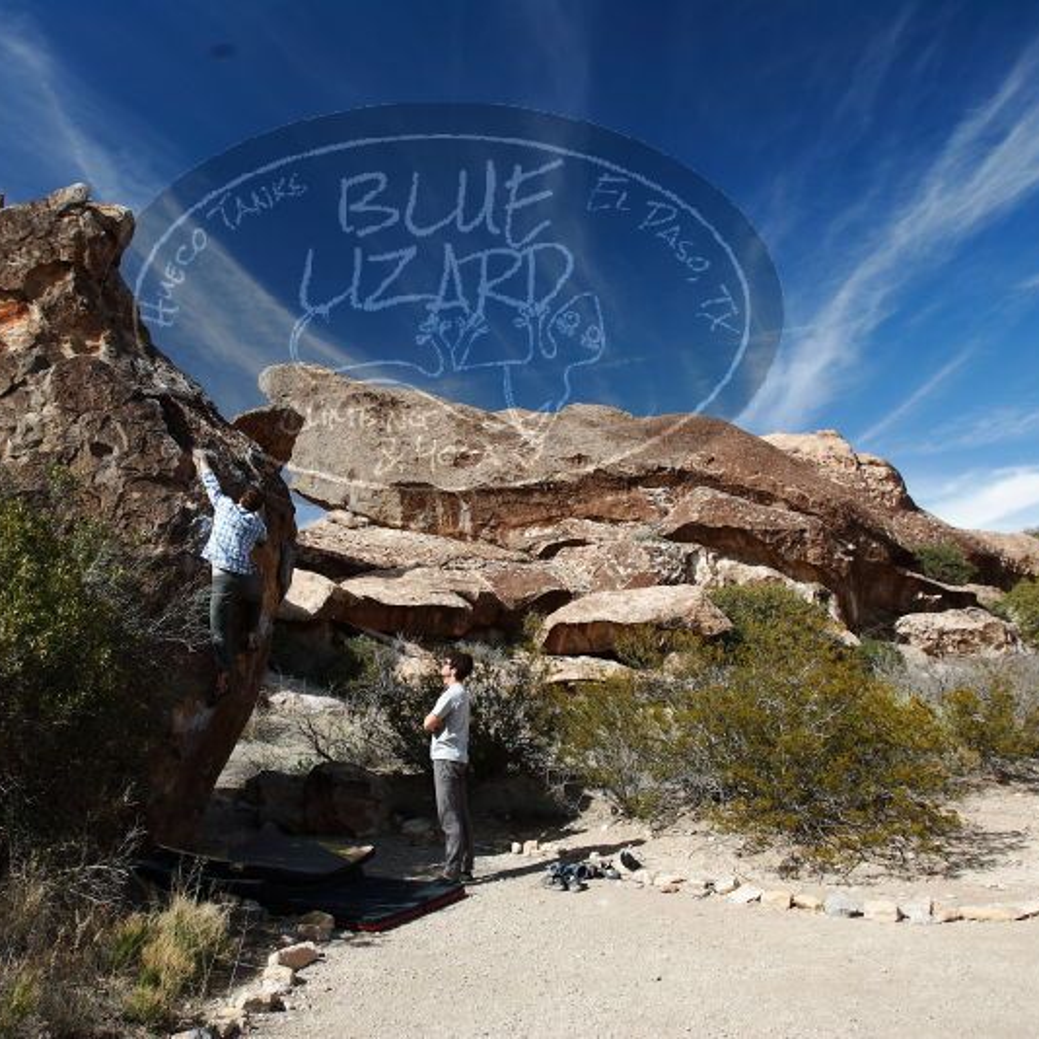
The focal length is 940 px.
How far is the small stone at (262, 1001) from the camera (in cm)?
336.1
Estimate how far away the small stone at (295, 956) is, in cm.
388.0
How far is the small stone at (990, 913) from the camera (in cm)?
428.1
